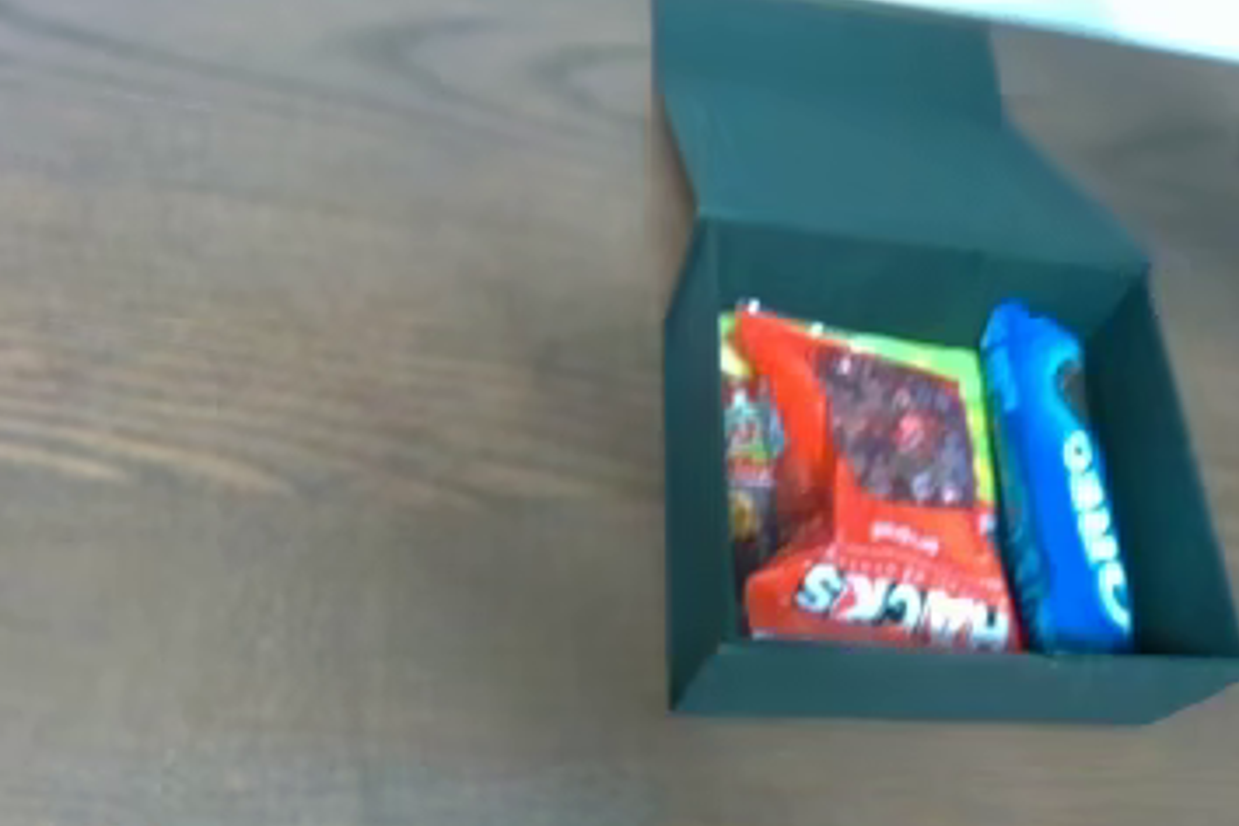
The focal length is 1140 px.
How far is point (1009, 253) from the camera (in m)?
0.473
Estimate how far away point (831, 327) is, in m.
0.512
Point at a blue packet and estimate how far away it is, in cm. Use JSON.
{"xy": [1065, 554], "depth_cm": 45.5}
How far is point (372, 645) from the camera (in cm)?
42.4
